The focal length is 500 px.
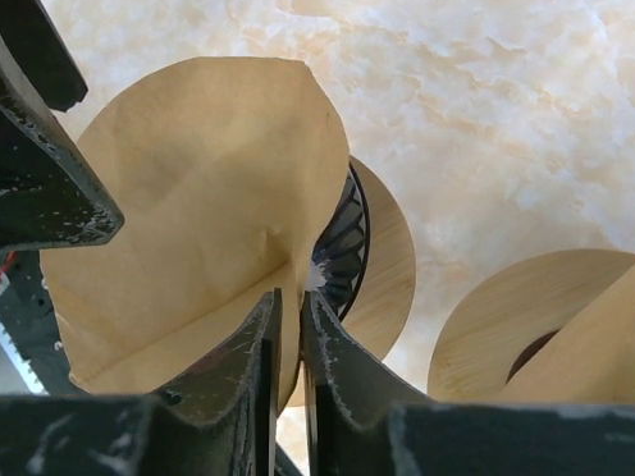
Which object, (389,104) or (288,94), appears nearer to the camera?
(288,94)

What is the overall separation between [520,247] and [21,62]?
295mm

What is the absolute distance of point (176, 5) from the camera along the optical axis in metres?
0.409

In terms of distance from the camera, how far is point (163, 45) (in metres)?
0.410

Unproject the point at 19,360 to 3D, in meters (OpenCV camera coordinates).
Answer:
(-0.258, 0.106, 0.424)

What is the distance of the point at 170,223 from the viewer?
0.177m

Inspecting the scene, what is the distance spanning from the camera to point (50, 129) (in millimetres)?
99

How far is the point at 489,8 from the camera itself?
344mm

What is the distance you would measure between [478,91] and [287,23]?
0.153 meters

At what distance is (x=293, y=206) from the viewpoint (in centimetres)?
17.3

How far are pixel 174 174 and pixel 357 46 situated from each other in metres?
0.241

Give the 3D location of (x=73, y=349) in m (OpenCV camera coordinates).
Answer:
(-0.085, 0.039, 0.171)

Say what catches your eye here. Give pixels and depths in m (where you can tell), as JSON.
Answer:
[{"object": "dripper", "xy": [346, 245]}, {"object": "round wooden collar", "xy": [394, 283], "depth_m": 0.207}, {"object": "brown paper coffee filter", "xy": [204, 192], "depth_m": 0.176}]

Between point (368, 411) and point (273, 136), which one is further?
point (273, 136)

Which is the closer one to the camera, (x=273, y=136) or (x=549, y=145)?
(x=273, y=136)

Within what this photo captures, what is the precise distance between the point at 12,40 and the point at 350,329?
15.6 cm

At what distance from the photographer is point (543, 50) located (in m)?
0.334

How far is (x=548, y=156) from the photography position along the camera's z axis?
0.330m
